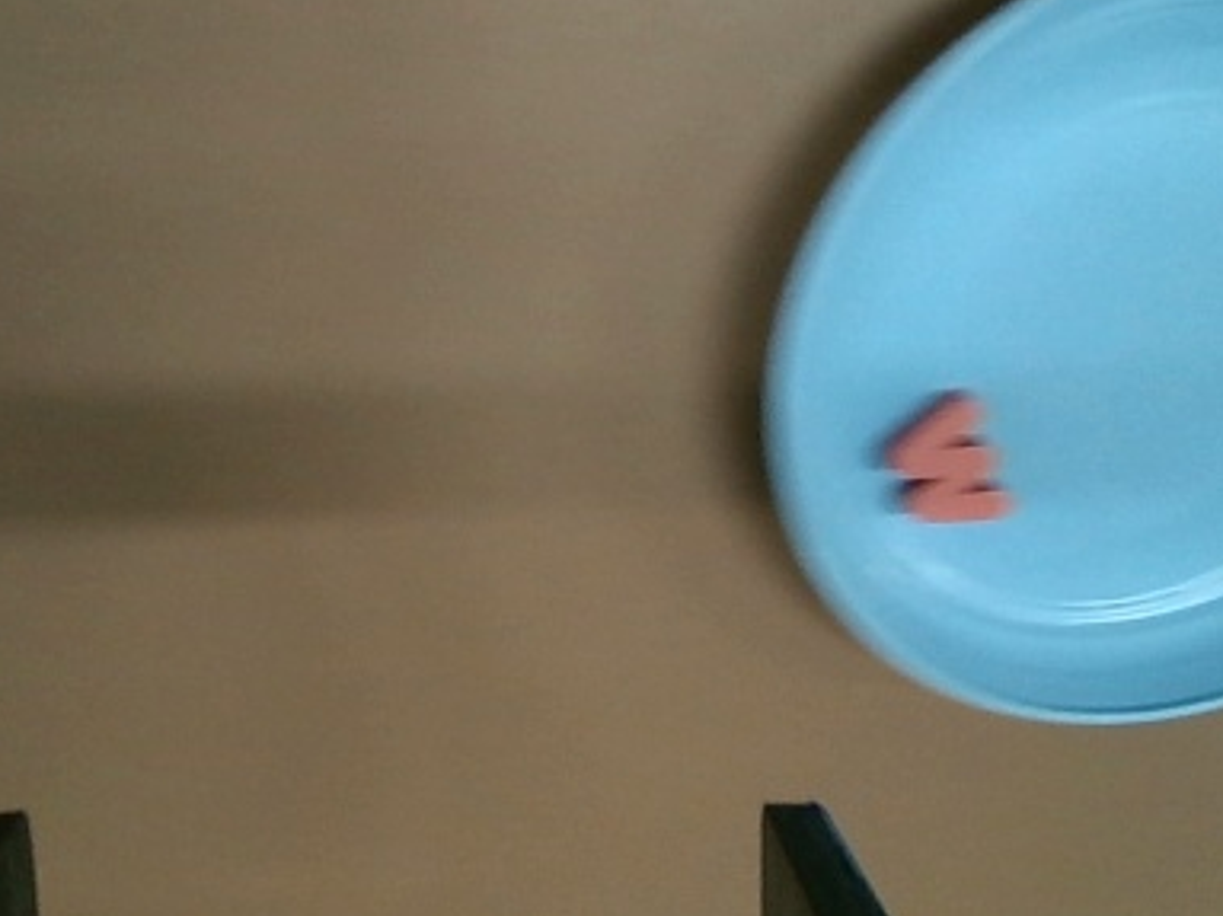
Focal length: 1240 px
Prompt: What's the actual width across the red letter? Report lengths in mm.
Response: Looks like 24 mm.

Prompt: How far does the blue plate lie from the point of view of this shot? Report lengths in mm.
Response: It's roughly 297 mm from the lens.

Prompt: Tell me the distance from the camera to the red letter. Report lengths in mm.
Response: Roughly 301 mm.

